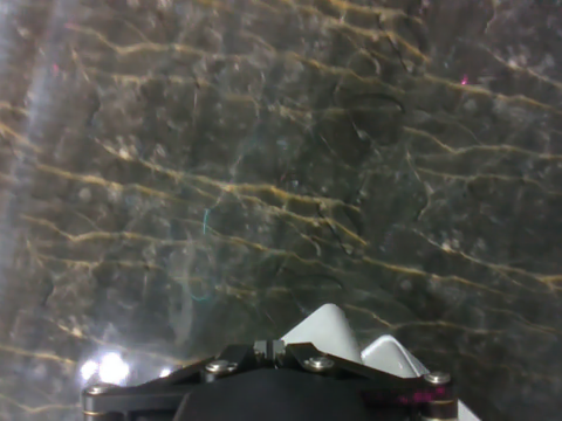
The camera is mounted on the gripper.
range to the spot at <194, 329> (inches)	16.1
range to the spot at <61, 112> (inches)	14.9
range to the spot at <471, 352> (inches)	16.4
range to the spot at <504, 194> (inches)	15.7
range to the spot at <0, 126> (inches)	14.9
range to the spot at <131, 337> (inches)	16.0
